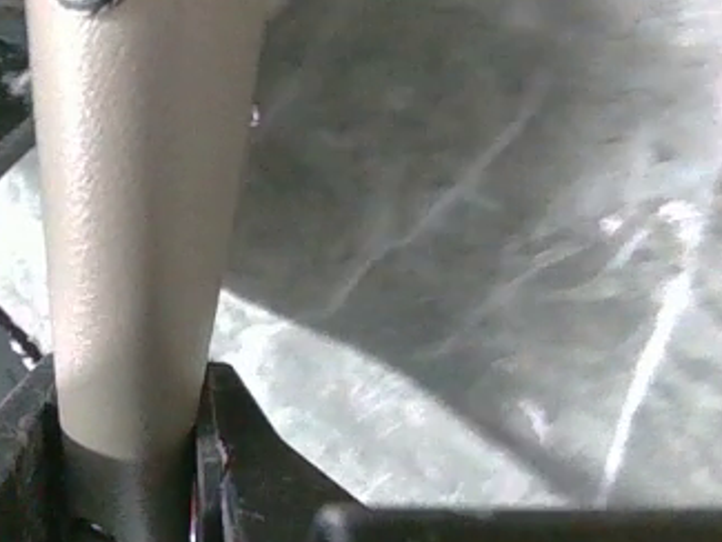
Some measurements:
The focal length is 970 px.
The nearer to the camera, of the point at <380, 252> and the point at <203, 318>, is the point at <203, 318>.
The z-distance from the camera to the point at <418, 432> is 15.8 cm.
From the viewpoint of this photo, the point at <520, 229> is 12.9 cm away.
